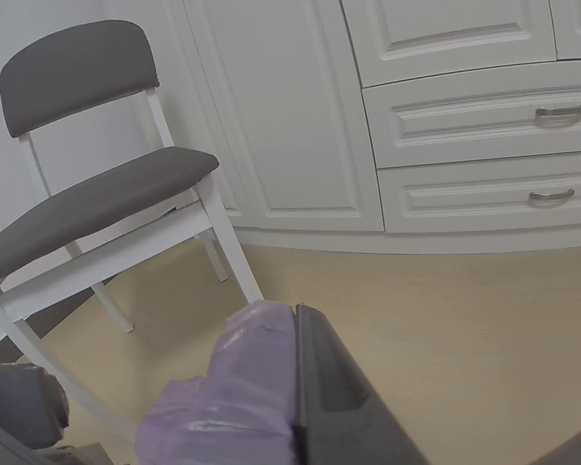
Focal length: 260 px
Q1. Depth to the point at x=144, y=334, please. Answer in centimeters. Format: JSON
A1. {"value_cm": 67.7}

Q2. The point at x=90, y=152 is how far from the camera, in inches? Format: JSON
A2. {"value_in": 32.9}

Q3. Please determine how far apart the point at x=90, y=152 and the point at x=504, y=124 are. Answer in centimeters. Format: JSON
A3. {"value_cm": 129.8}

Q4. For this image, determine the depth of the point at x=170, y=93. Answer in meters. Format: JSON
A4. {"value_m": 0.682}

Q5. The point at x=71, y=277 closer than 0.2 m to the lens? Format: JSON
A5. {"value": false}

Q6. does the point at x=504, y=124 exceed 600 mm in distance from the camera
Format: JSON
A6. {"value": false}

